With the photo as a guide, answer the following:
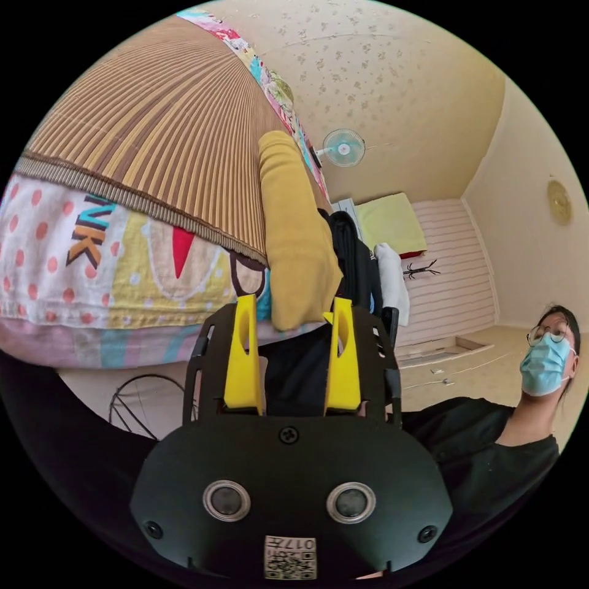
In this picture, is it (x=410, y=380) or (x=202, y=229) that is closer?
(x=202, y=229)

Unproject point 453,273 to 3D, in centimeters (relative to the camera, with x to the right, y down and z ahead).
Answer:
(278.9, -48.7, 234.4)

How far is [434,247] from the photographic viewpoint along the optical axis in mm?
2457

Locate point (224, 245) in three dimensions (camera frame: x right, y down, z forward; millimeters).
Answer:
(-88, -66, 189)

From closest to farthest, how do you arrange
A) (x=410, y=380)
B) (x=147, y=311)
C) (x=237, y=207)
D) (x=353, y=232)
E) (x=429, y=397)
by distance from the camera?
(x=147, y=311) → (x=237, y=207) → (x=353, y=232) → (x=429, y=397) → (x=410, y=380)

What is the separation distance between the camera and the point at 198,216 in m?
0.152

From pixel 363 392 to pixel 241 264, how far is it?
199mm

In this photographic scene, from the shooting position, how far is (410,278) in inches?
100.68

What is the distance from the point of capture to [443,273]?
7.904ft

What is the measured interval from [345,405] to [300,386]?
44.0cm

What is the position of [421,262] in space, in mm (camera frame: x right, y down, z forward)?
(2148, -655, 2538)

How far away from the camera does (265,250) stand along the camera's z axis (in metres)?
0.257

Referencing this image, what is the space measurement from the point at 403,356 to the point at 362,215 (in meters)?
2.468

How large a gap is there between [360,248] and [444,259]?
9.969 ft

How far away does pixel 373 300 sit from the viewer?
2.601ft

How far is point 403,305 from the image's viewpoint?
802 mm

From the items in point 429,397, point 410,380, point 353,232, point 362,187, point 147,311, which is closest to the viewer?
point 147,311

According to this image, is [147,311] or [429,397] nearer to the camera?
[147,311]

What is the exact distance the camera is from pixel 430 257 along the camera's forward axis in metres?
2.485

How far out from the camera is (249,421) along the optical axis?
4.9 cm

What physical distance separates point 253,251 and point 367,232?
2.730m

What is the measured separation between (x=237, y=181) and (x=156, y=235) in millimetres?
156

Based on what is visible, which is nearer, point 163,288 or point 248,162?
point 163,288
